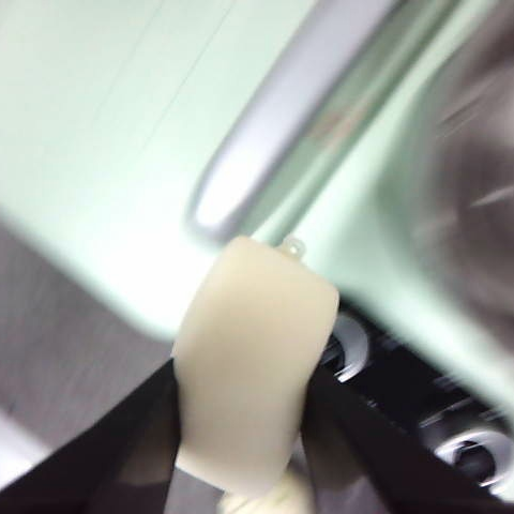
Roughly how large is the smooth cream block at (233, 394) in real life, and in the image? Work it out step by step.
Actual span: about 6.9 cm
Edge pixels: (205, 481), (283, 243)
Span in pixels = sqrt((283 - 205)^2 + (481 - 243)^2) = 250 px
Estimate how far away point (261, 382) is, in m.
0.10
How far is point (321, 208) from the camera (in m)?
0.23
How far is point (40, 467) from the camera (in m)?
0.07
